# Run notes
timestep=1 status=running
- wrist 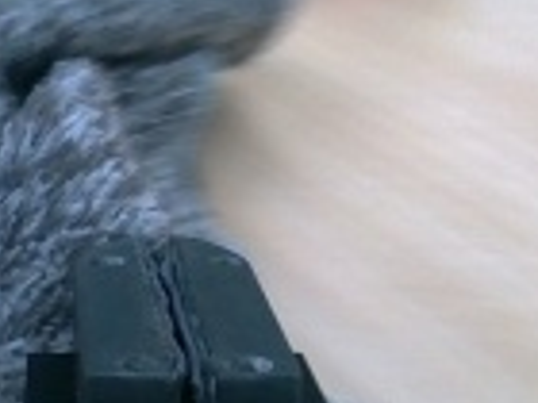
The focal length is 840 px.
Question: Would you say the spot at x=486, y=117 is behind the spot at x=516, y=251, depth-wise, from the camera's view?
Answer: Yes

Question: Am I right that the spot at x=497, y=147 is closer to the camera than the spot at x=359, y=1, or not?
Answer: Yes

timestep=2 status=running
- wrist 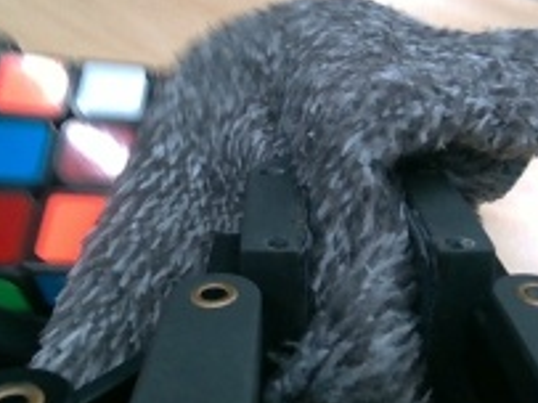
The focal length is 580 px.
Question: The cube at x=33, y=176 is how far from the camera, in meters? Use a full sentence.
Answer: Measured from the camera, the cube at x=33, y=176 is 0.119 m away.

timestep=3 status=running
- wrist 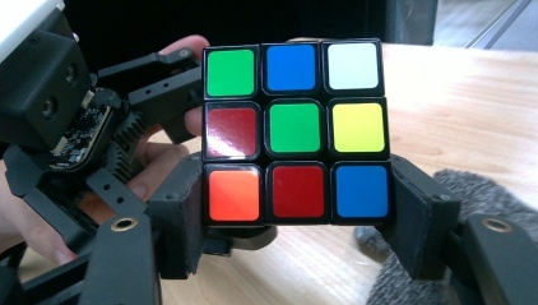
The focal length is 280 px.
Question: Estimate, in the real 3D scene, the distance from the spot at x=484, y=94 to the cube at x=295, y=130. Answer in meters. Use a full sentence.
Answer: distance from the spot at x=484, y=94 to the cube at x=295, y=130 is roughly 0.336 m

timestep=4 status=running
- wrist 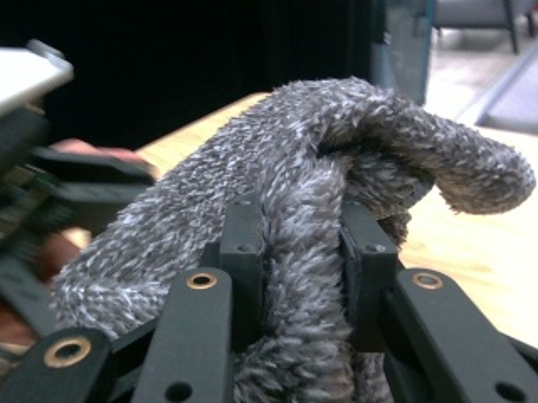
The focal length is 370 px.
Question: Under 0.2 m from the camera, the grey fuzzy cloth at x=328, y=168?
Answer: Yes

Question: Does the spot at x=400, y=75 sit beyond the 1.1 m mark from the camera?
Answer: Yes

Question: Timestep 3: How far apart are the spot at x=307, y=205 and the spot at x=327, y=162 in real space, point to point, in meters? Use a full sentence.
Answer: The distance from the spot at x=307, y=205 to the spot at x=327, y=162 is 0.015 m.

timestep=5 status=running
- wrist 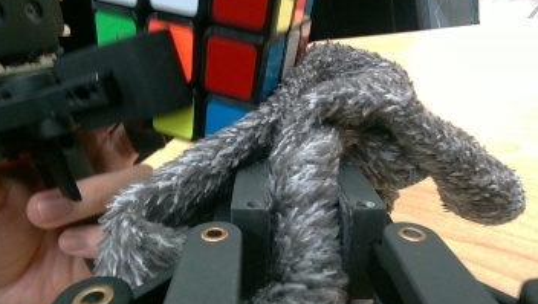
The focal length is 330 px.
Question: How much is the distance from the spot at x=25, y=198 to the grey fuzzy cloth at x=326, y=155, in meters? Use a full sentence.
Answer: A straight line from the spot at x=25, y=198 to the grey fuzzy cloth at x=326, y=155 would be 0.150 m long.

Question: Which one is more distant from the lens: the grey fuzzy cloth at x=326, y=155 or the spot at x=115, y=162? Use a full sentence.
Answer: Between the grey fuzzy cloth at x=326, y=155 and the spot at x=115, y=162, the more distant from the lens is the spot at x=115, y=162.

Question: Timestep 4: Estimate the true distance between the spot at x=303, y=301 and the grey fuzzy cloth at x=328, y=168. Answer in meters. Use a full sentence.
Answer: The spot at x=303, y=301 and the grey fuzzy cloth at x=328, y=168 are 0.032 m apart.

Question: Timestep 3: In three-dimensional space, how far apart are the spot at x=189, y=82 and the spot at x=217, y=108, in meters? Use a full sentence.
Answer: As the crow flies, the spot at x=189, y=82 to the spot at x=217, y=108 is 0.068 m.

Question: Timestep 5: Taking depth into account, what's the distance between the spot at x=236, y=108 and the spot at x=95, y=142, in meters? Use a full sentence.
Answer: Measured in 3D, the distance from the spot at x=236, y=108 to the spot at x=95, y=142 is 0.103 m.

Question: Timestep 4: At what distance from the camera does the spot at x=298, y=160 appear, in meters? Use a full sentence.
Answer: The spot at x=298, y=160 has a depth from the camera of 0.089 m.

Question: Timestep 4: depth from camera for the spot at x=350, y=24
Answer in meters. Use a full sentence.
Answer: The spot at x=350, y=24 is at a depth of 1.291 m.

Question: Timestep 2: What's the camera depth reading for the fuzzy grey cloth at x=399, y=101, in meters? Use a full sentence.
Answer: The picture puts the fuzzy grey cloth at x=399, y=101 at a depth of 0.088 m.

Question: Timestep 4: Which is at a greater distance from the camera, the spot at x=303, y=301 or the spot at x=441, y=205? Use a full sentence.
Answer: Of the spot at x=303, y=301 and the spot at x=441, y=205, the one with the larger depth is the spot at x=441, y=205.

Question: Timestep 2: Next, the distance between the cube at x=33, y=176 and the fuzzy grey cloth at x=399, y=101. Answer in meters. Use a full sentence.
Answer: The 3D distance between the cube at x=33, y=176 and the fuzzy grey cloth at x=399, y=101 comes to 0.076 m.

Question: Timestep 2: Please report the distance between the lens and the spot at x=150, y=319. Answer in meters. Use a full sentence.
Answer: Measured from the camera, the spot at x=150, y=319 is 0.087 m away.

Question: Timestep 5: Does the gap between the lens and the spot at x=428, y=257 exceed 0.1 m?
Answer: No

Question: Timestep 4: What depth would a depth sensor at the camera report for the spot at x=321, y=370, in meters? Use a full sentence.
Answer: The camera is separated from the spot at x=321, y=370 by 0.072 m.

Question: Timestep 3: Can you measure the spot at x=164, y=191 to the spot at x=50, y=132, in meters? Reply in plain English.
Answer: Straight-line distance, the spot at x=164, y=191 to the spot at x=50, y=132: 0.078 m.

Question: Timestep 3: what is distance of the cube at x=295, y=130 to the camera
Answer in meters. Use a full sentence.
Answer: The z-distance from the camera to the cube at x=295, y=130 is 0.086 m.

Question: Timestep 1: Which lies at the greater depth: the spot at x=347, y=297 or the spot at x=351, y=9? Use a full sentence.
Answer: Depth comparison of the spot at x=347, y=297 and the spot at x=351, y=9: the farther is the spot at x=351, y=9.

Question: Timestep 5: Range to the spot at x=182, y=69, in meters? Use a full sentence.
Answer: The range from the camera to the spot at x=182, y=69 is 0.122 m.

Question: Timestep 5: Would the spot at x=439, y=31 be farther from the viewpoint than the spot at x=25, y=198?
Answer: Yes

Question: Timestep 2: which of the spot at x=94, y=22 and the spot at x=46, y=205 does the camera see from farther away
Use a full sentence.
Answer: Comparing the spot at x=94, y=22 with the spot at x=46, y=205, the object at greater depth is the spot at x=94, y=22.

